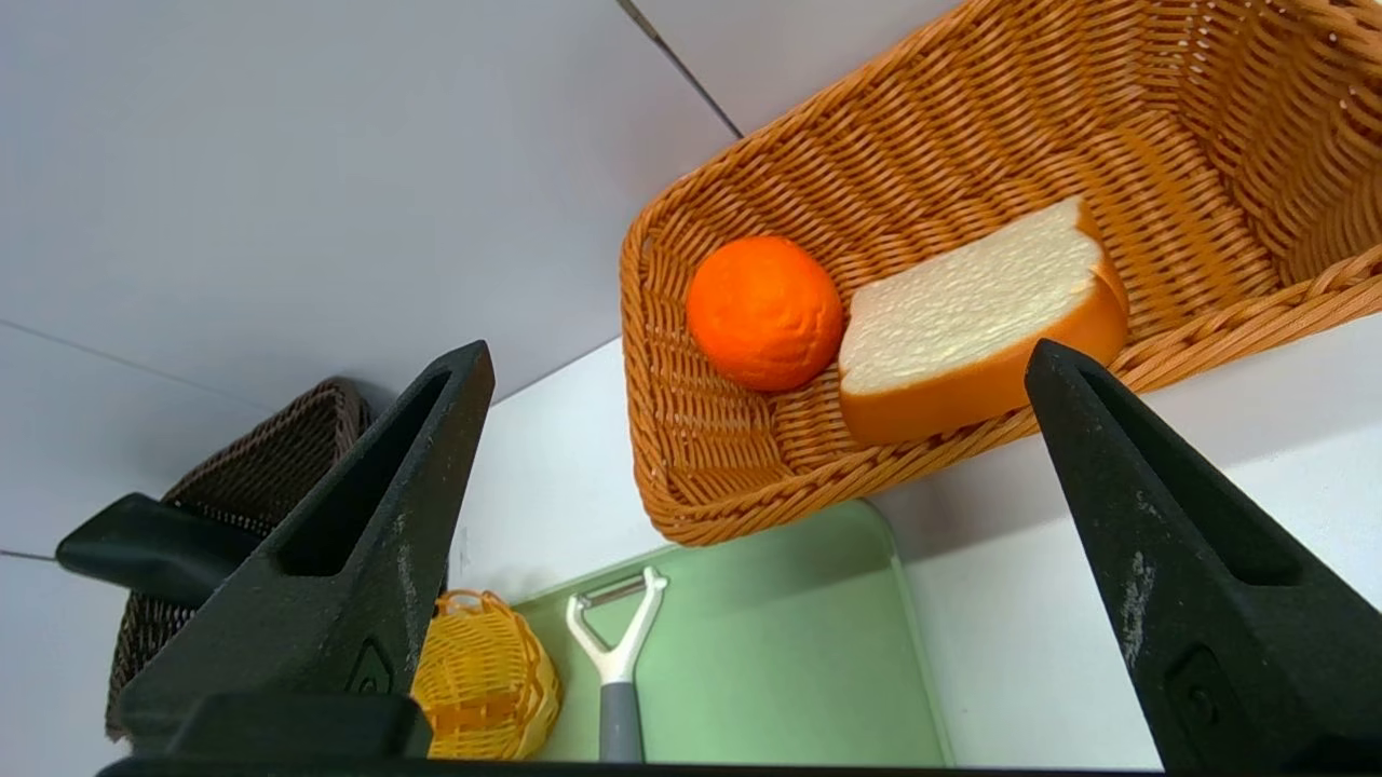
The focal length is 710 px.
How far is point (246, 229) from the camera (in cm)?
37.6
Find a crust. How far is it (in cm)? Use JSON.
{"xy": [919, 411], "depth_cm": 23.7}
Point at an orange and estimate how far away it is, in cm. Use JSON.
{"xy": [764, 311], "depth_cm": 32.2}
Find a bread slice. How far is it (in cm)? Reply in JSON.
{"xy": [952, 319], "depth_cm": 25.8}
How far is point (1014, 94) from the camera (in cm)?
32.6
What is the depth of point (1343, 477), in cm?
25.5
